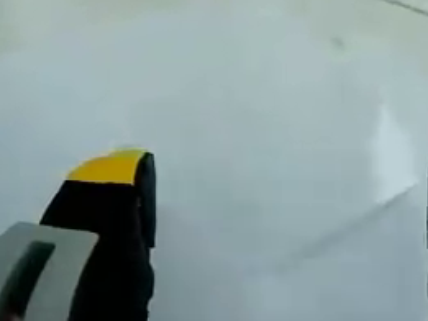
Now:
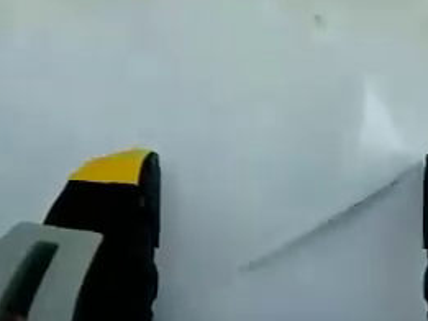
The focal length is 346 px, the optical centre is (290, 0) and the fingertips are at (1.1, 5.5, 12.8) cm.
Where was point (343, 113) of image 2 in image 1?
[359, 134]
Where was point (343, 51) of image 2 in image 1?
[358, 73]
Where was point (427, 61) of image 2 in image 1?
out of view
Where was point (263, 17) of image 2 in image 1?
[283, 38]
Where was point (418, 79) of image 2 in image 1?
out of view
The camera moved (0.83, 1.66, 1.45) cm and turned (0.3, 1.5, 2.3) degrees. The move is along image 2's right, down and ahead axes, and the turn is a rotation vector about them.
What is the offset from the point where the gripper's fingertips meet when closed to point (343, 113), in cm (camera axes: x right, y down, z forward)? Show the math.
In image 1: (359, 134)
Lens distortion: too large to triangulate
Depth ≈ 14.6 cm
Right of the camera ≈ 2.4 cm
Down from the camera ≈ 5.0 cm
Offset = (right, down, depth) - fingertips = (2.4, 5.0, 14.6) - (1.1, 5.5, 12.8) = (1.3, -0.5, 1.8) cm
Between the fingers? no
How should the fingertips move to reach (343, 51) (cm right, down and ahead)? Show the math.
In image 1: (358, 73)
Lens distortion: too large to triangulate
Depth ≈ 18.6 cm
Right of the camera = (x - centre x) · depth / focal length = (343 - 290) · 18.6 / 346 = 2.8 cm
Down from the camera = (y - centre y) · depth / focal length = (51 - 0) · 18.6 / 346 = 2.7 cm
Offset = (right, down, depth) - fingertips = (2.8, 2.7, 18.6) - (1.1, 5.5, 12.8) = (1.7, -2.8, 5.8) cm
Between the fingers? no
